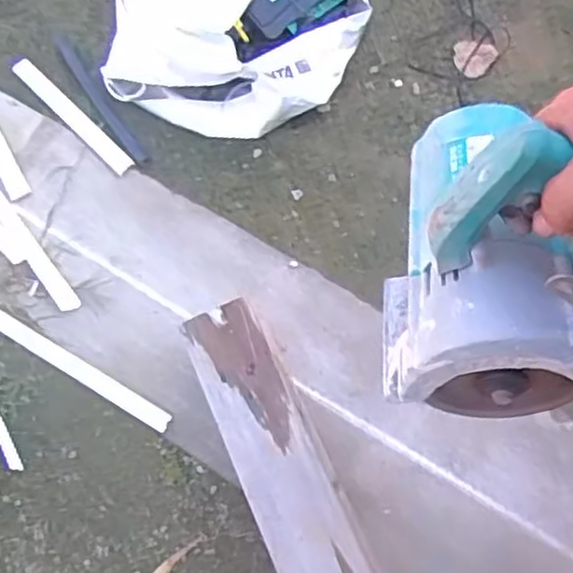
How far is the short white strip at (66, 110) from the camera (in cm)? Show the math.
Endpoints: (16, 62), (127, 170)
Real span: about 24.0 cm
Span in pixels = sqrt((127 - 16)^2 + (170 - 62)^2) = 155 px
Focal length: about 700 px
Depth = focal length * real span / span in pixels = 700 * 24.0 / 155 = 108.4 cm
